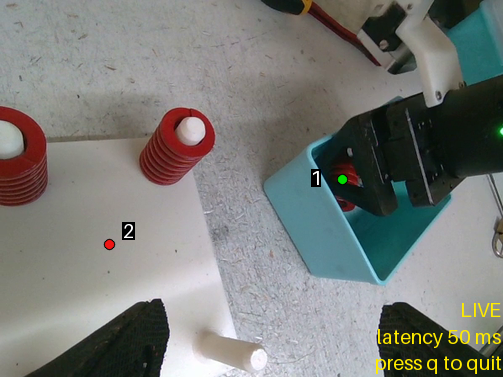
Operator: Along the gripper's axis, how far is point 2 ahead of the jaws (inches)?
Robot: Roughly 3.4 inches.
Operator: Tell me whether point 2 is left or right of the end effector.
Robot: Left.
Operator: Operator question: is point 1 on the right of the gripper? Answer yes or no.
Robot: Yes.
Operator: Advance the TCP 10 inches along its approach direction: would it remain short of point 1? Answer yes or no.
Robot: No.
